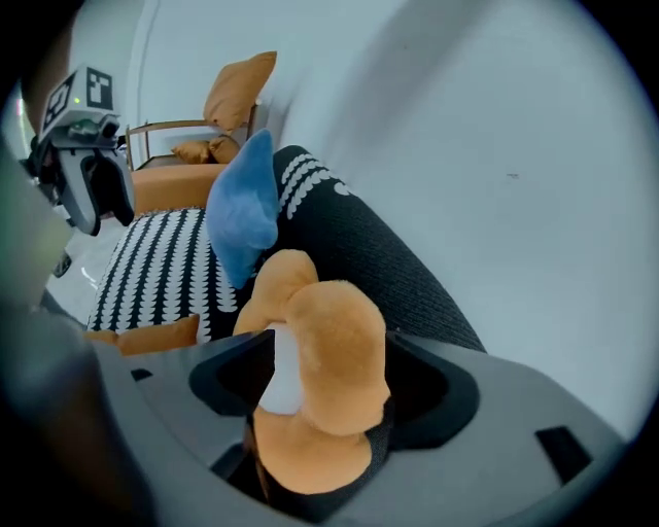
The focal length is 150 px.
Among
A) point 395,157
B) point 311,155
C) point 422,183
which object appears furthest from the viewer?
point 311,155

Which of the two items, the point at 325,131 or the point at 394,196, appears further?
the point at 325,131

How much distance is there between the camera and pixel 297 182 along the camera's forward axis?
30.7cm

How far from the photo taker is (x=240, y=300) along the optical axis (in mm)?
340

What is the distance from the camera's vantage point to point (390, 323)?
14.0 centimetres

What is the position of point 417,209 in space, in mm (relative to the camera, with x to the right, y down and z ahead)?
(96, -57, 156)

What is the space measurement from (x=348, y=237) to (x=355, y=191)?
0.095 m

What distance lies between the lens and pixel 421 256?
0.510ft

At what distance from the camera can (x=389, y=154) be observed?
17.8 centimetres

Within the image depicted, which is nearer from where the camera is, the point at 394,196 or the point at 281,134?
the point at 394,196

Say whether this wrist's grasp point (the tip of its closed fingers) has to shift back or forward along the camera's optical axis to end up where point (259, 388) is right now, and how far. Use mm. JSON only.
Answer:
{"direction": "back", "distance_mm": 43}

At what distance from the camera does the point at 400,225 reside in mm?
177

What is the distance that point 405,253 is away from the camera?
158 mm

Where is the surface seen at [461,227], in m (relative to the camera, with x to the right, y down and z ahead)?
(0.122, -0.031, 0.119)

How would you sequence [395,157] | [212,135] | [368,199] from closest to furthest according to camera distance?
1. [395,157]
2. [368,199]
3. [212,135]

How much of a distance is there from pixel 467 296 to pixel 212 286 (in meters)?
0.471

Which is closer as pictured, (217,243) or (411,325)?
(411,325)

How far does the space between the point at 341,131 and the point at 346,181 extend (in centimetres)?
12.1

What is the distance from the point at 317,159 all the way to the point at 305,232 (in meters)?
0.224

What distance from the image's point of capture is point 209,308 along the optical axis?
0.964 feet

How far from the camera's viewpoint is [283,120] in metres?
0.684

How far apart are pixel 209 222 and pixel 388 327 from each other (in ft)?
1.192

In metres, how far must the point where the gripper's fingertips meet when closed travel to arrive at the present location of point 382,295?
0.078

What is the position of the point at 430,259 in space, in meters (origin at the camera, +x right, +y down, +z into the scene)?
(0.104, -0.001, 0.147)

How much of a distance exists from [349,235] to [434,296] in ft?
0.393

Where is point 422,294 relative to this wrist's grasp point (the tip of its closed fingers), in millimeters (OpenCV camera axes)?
(94, -21, 27)

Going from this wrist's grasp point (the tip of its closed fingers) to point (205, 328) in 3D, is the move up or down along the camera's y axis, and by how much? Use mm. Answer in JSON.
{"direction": "down", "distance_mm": 90}
